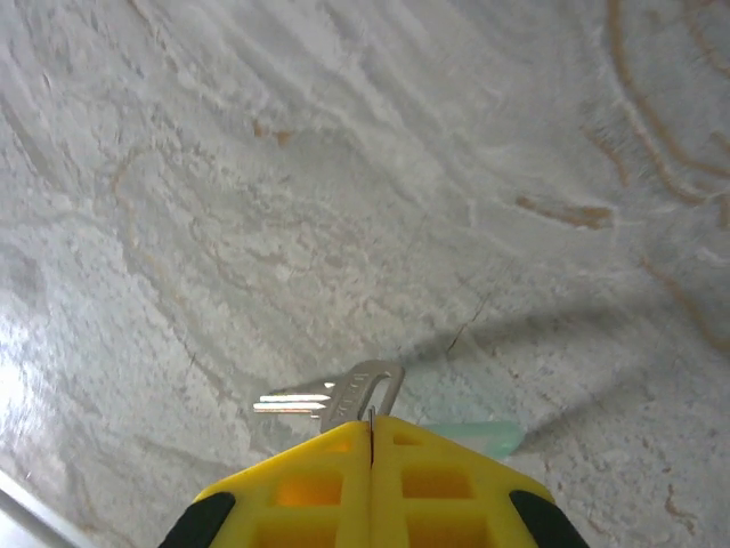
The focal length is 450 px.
### fingertips to the flat-lying silver key at (x=338, y=402) under 0.48 in? Return JSON.
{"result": false}

